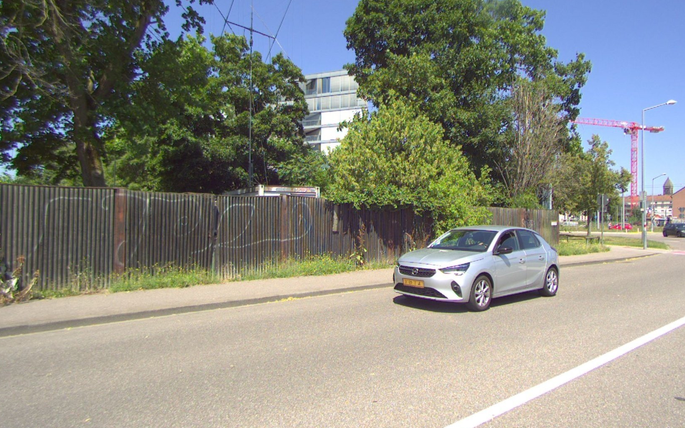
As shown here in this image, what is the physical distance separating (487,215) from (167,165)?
22.1 m

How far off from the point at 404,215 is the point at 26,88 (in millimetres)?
13769

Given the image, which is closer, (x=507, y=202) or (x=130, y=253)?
(x=130, y=253)

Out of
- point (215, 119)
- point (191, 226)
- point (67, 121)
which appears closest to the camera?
point (191, 226)

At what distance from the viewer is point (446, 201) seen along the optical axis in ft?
49.3

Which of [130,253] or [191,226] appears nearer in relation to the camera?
[130,253]

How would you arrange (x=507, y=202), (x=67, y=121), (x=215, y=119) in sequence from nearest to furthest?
(x=67, y=121) < (x=507, y=202) < (x=215, y=119)

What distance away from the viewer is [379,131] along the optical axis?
1677cm

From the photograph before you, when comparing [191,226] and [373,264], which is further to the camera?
[373,264]

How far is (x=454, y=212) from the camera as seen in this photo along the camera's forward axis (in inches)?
574

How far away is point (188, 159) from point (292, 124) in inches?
282

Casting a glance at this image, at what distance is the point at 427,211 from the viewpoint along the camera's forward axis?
47.2 feet

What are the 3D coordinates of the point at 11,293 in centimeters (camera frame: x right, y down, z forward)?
(-603, 139, 739)

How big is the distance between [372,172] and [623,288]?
9580mm

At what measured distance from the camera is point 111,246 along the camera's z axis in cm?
855

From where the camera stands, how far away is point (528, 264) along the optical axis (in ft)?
27.0

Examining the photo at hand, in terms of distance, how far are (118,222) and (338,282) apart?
489 cm

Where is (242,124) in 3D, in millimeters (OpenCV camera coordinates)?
(-7059, -6080, 28833)

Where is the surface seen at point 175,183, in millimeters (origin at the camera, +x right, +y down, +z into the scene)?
(-13961, -2477, 34095)

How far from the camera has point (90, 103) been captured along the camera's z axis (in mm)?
15942

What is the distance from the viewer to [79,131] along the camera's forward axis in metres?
14.4

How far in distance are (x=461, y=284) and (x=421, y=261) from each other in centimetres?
86

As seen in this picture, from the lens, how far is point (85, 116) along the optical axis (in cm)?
1582
